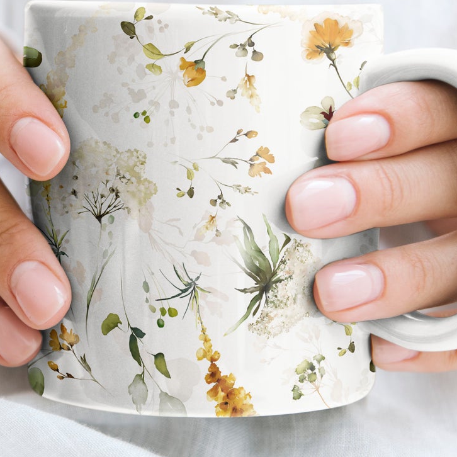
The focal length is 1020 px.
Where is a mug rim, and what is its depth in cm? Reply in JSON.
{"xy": [172, 5], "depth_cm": 22.3}
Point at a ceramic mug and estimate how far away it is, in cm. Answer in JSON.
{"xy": [223, 200], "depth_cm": 23.1}
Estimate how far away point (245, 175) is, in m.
0.231
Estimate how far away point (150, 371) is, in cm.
24.1
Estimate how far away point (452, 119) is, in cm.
24.5
